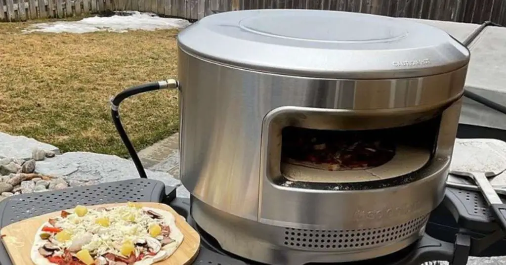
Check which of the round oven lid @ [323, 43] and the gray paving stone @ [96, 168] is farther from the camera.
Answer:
gray paving stone
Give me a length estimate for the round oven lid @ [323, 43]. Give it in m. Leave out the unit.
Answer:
0.50
